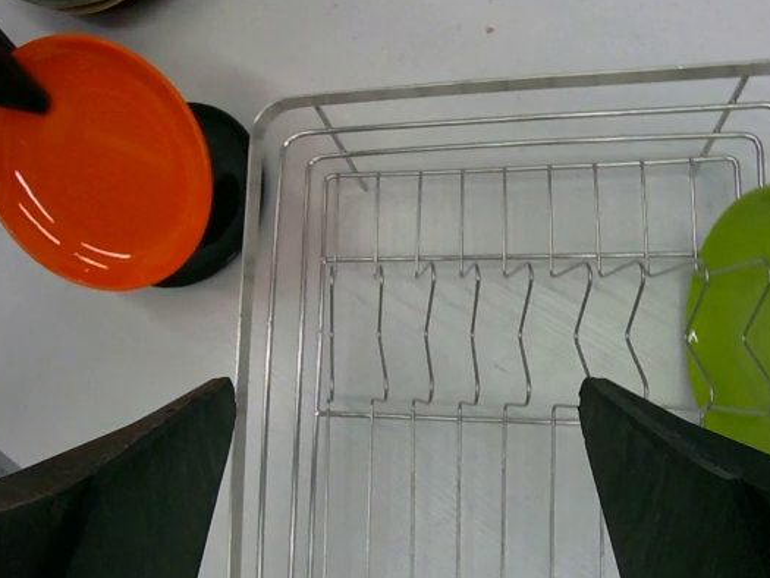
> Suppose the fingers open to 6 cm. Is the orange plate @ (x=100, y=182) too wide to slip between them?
yes
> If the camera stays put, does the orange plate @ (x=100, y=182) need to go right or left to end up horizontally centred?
right
